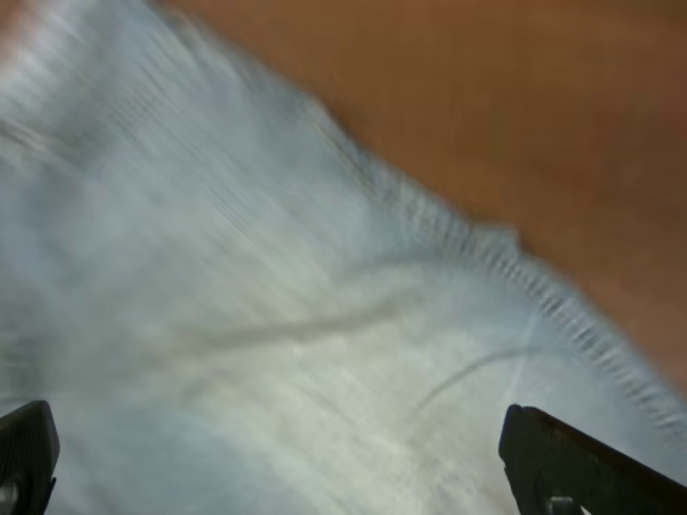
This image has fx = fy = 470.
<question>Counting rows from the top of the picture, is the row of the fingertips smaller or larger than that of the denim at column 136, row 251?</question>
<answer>larger</answer>
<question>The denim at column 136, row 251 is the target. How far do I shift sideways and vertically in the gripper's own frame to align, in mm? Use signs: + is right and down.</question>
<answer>(-86, 34)</answer>
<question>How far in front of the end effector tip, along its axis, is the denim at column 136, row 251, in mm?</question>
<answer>164</answer>
